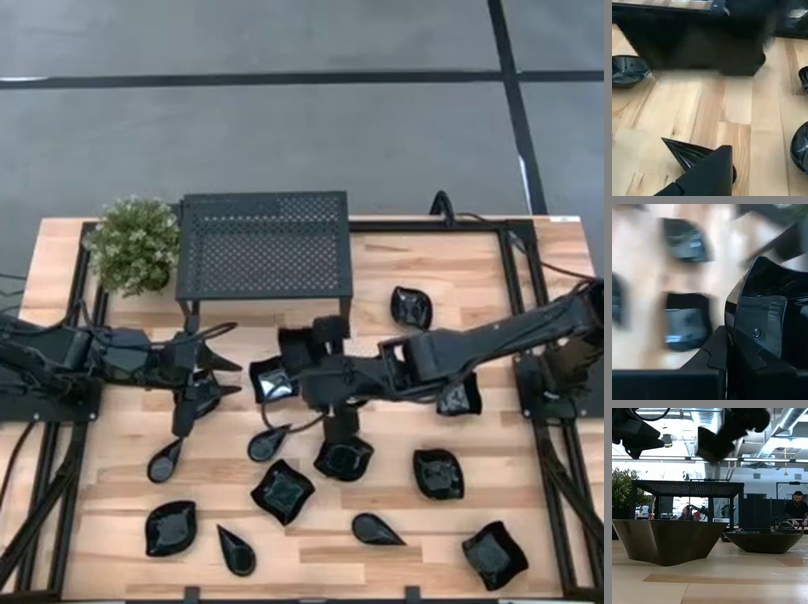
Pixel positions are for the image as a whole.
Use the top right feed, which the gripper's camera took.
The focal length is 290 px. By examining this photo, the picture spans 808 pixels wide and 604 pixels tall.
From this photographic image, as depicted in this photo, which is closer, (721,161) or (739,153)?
(721,161)

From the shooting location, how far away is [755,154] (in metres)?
0.36

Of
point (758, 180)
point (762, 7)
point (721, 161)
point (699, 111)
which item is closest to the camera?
point (721, 161)

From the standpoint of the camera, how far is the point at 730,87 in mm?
481

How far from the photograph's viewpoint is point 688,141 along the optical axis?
0.38 meters

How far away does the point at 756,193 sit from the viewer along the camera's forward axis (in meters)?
0.31

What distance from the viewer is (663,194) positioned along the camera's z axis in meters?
0.07

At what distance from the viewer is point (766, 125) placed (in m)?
0.41

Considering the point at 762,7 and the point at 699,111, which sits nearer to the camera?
the point at 762,7

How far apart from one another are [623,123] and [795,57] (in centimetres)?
34.2

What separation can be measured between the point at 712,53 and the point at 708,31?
14 millimetres

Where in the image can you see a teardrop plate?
(694, 158)

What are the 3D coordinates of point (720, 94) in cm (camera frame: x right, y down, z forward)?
(1.7, -0.6, 46.4)

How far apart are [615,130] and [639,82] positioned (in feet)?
0.37

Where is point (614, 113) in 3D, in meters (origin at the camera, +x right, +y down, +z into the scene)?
(-0.132, 0.022, 0.428)

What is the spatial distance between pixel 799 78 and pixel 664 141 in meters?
0.27

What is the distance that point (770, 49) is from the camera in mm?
590

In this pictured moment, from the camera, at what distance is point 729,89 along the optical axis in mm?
474
